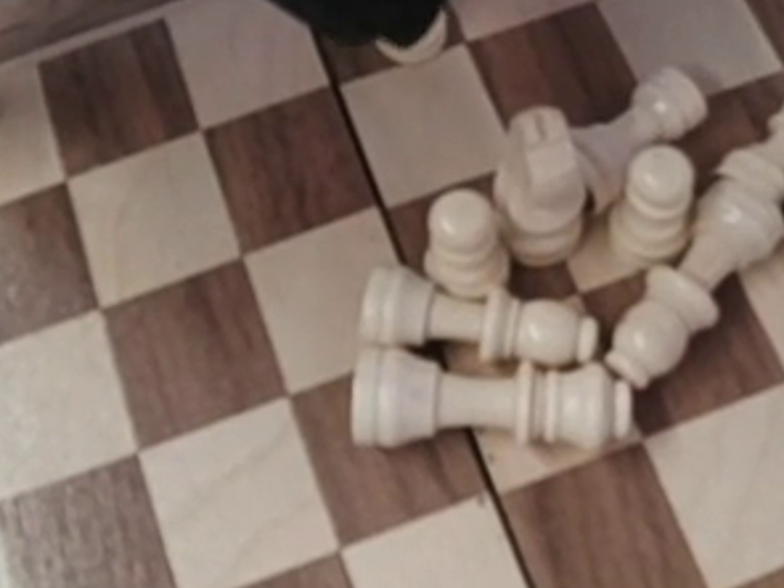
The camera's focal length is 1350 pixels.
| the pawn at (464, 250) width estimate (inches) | 0.5 |
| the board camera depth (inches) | 9.6 |
